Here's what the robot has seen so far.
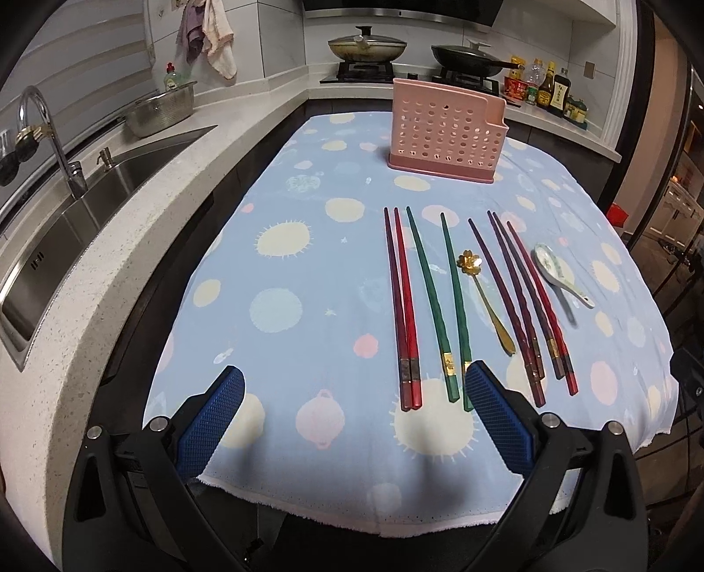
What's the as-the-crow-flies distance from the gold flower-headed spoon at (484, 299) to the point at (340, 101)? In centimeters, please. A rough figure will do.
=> Around 80 centimetres.
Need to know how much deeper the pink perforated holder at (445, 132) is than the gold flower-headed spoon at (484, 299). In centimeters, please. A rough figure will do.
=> Around 10 centimetres.
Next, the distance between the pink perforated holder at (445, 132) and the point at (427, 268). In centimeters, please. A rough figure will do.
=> Around 23 centimetres.
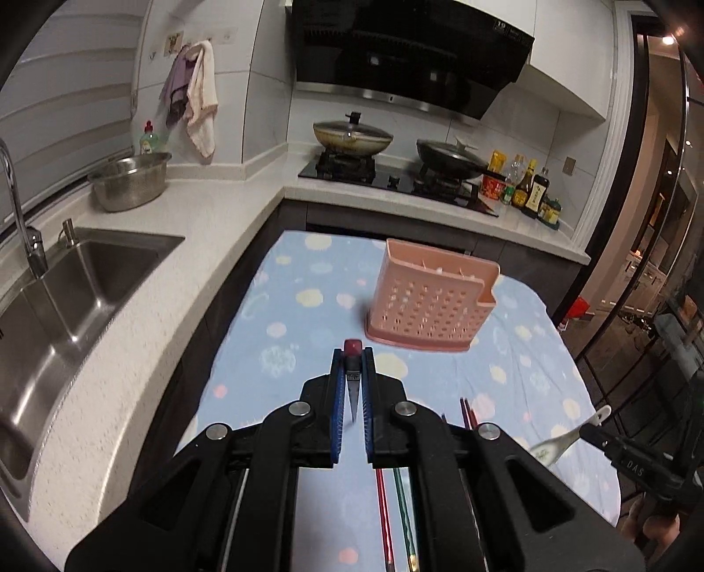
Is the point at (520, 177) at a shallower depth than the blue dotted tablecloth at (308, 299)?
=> Nope.
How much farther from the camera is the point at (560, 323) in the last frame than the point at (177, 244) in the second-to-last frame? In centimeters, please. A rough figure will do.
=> 87 centimetres.
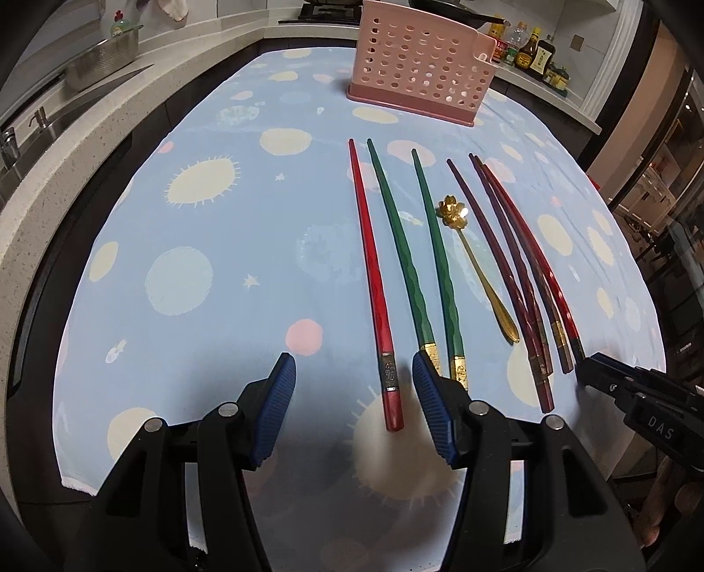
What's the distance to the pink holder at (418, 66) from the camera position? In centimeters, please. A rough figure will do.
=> Around 24 centimetres.
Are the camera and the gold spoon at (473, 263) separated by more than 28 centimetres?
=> Nope.
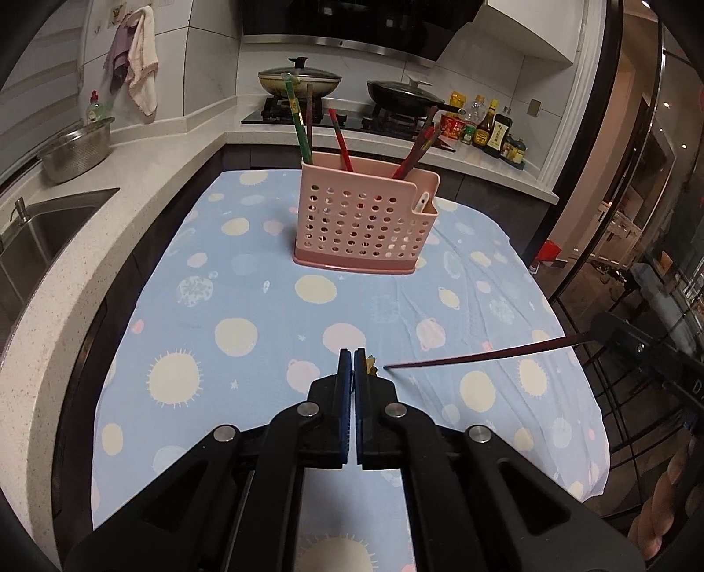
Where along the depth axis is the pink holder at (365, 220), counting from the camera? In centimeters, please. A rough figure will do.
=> Around 33 centimetres.
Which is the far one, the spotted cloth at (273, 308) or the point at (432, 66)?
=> The point at (432, 66).
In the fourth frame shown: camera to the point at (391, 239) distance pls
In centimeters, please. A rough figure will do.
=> Around 36 centimetres.
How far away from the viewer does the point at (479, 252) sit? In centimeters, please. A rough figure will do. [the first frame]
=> Around 28 centimetres.
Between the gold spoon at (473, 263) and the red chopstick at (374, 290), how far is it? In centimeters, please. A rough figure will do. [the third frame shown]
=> Around 8 centimetres.
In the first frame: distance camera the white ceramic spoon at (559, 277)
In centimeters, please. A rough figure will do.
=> Around 24 centimetres.
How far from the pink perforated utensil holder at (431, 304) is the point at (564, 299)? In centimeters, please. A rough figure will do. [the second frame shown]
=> Around 116 centimetres.
